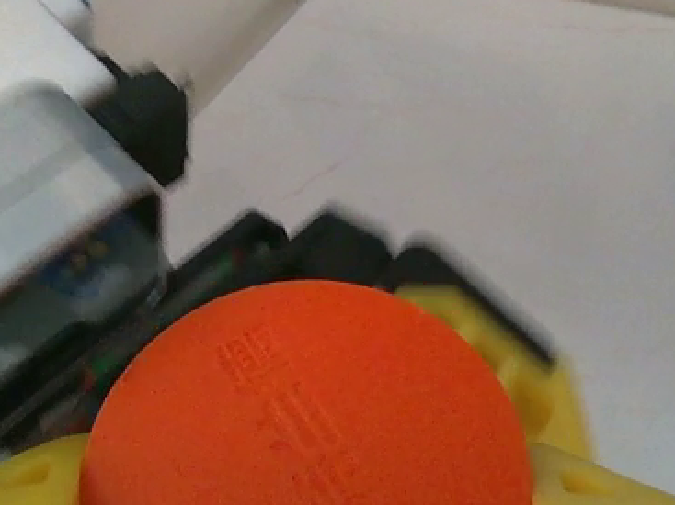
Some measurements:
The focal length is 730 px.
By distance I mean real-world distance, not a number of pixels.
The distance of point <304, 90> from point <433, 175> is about 190mm.
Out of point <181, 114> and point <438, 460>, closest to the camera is point <438, 460>.
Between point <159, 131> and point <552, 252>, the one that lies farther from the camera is point <552, 252>.
